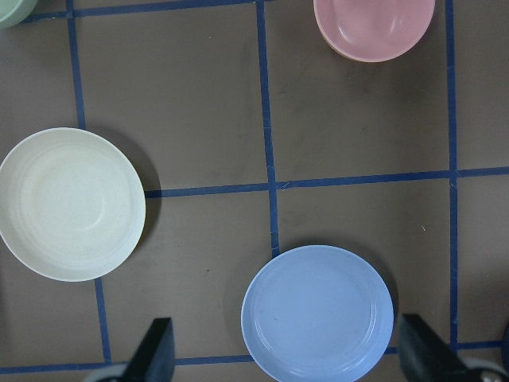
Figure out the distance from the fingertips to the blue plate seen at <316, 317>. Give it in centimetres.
37.7cm
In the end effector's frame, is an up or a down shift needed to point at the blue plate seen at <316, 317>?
down
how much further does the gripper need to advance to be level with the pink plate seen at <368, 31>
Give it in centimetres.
32.7cm
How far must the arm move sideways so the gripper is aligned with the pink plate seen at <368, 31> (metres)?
0.129m to the right
